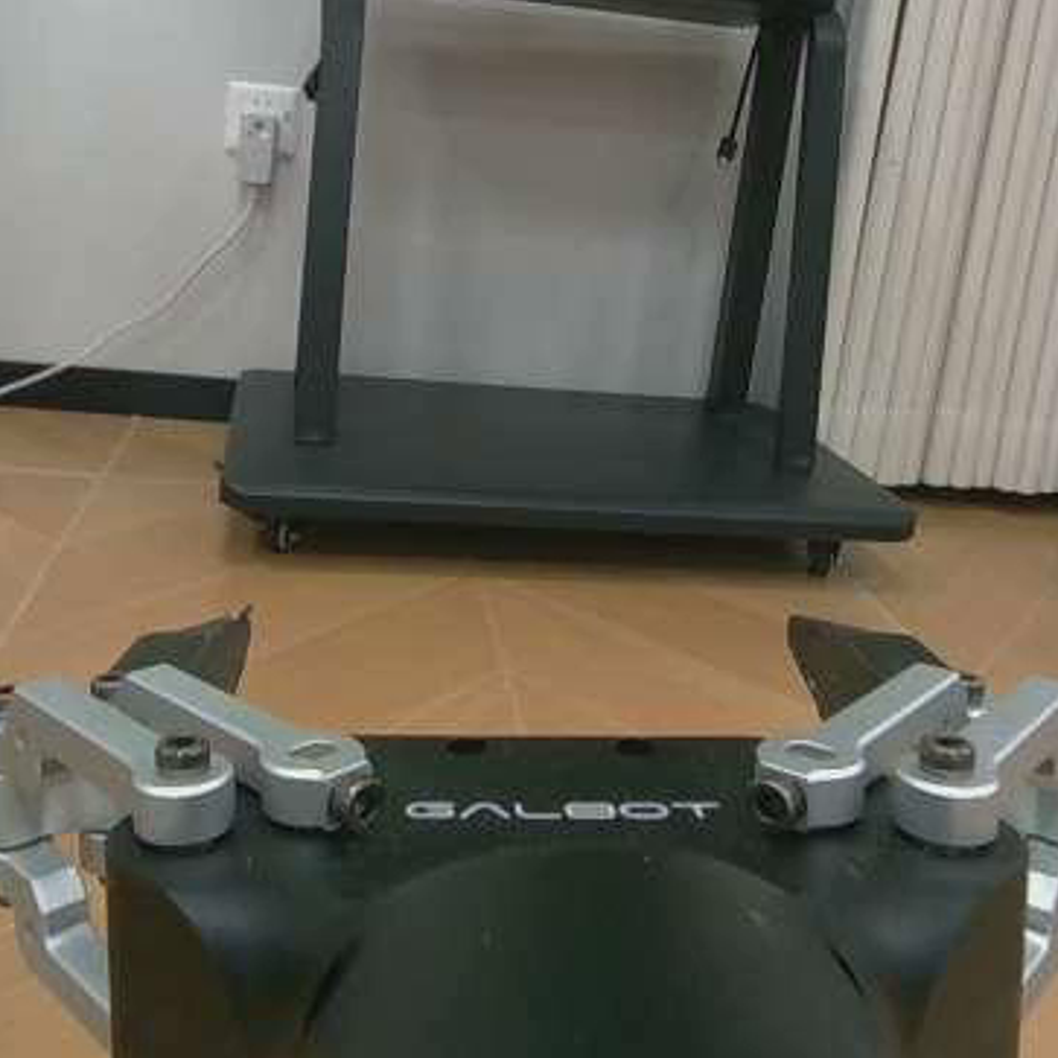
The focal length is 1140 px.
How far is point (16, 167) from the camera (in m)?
1.385
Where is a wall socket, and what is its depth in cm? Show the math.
Pixel: (257, 112)
Opposite edges: (262, 85), (262, 185)
Apparent size = 185 - 85 = 100 px
Physical size ≈ 12.4 cm
Depth = focal length × physical size / apparent size = 1140 × 12.4 / 100 = 141.4 cm
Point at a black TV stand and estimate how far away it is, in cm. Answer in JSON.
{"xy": [327, 447], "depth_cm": 115.3}
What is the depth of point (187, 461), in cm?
132.6
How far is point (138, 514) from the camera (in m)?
1.151
